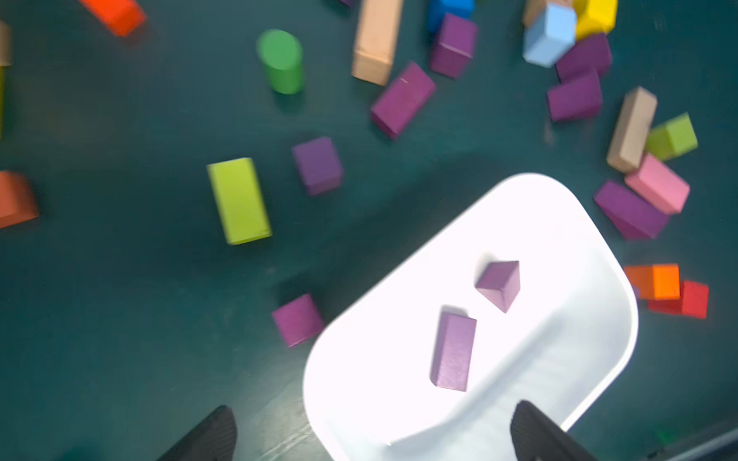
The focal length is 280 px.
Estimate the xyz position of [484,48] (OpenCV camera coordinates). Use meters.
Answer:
(0.115, -0.168, 0.289)

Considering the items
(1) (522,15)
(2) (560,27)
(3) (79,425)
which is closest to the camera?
(3) (79,425)

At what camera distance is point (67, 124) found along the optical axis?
8.74 inches

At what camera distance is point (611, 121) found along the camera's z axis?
12.04 inches

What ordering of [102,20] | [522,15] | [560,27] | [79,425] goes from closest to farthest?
1. [79,425]
2. [102,20]
3. [560,27]
4. [522,15]

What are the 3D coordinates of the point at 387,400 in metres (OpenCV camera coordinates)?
(0.016, 0.141, 0.234)

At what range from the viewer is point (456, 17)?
0.823 ft

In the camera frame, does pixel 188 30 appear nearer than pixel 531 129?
Yes

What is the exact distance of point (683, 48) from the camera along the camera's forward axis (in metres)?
0.331

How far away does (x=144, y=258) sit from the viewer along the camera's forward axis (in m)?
0.219

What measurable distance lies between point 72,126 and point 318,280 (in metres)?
0.219

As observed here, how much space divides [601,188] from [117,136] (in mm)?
446

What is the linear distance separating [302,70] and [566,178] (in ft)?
0.911

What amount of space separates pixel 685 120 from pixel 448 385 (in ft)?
1.119

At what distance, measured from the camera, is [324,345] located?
175 mm

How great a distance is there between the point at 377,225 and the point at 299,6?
0.641ft

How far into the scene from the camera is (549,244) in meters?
0.247

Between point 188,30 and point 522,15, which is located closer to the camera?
point 188,30

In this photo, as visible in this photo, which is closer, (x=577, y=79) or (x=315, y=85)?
(x=315, y=85)

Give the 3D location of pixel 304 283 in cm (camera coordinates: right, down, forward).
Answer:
(-5.5, 4.4, 23.6)

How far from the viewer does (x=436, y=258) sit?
0.254 meters

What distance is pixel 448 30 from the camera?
24.9cm

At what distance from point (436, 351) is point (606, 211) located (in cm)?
22.6
